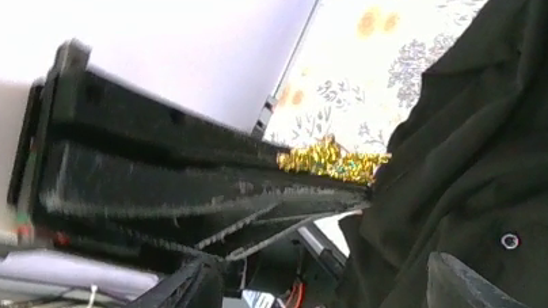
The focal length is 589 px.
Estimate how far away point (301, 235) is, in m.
0.67
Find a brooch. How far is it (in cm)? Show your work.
Position in the image: (330, 159)
Edges: (290, 149), (379, 167)
Span in pixels = √((379 - 290)² + (167 - 149)²) = 91 px
Actual span ≈ 3.7 cm
Distance from the camera = focal length × actual span / span in pixels = 589 × 3.7 / 91 = 23.9 cm
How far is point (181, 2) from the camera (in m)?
0.78
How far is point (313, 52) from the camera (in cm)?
75.4
